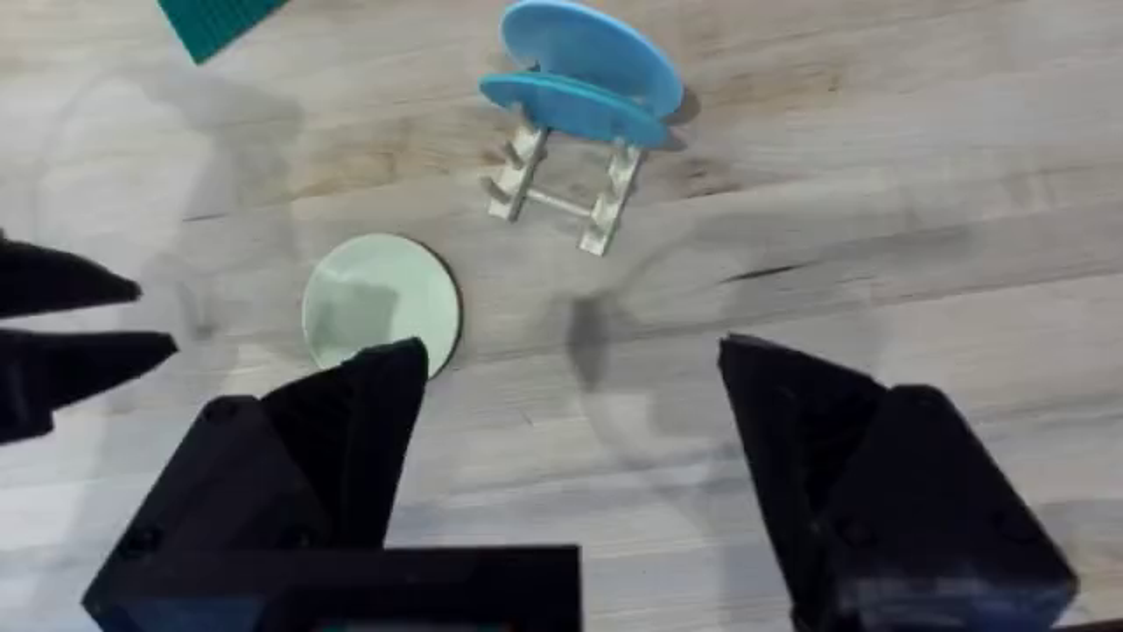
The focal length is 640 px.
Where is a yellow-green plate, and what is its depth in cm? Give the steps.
Position in the image: (379, 302)
Edges: (302, 296), (463, 309)
Apparent size = √((463 − 302)² + (309 − 296)²) = 162 px
Real size ≈ 11.9 cm
Depth = focal length × real size ÷ apparent size = 640 × 11.9 ÷ 162 = 47.0 cm
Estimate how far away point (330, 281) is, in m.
0.460
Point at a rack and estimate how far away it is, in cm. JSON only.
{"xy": [565, 176], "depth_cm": 44.7}
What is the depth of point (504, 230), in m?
0.452
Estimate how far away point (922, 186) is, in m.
0.420
